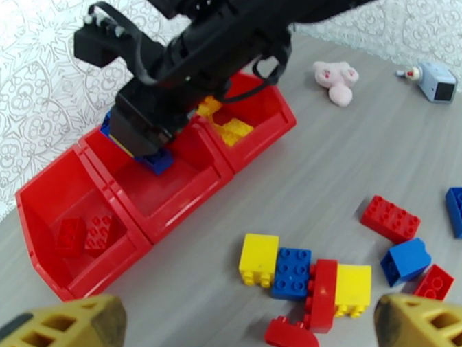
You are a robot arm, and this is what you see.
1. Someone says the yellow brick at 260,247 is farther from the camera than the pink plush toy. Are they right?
No
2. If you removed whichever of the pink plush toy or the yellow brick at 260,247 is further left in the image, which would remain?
The pink plush toy
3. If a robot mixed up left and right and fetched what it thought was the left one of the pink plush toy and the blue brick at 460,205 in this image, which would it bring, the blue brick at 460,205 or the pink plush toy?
The blue brick
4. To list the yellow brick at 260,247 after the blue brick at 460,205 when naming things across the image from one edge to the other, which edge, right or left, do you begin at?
Right
